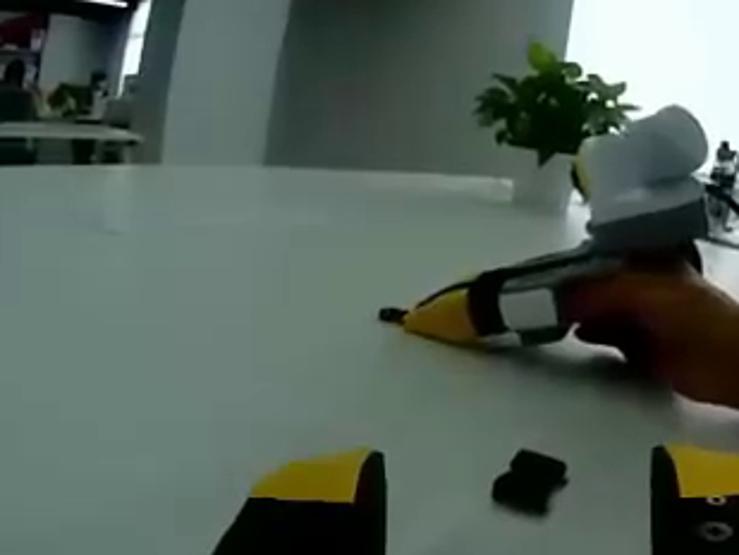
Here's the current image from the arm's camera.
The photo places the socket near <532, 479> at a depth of 15.9 cm.
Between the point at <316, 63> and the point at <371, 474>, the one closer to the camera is the point at <371, 474>.
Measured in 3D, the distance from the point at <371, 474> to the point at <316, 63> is 370.5 cm.
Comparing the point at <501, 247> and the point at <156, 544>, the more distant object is the point at <501, 247>.
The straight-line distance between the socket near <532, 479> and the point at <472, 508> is 2.3 cm.
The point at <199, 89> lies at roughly 252.4 cm from the camera.
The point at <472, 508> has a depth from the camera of 15.6 cm.
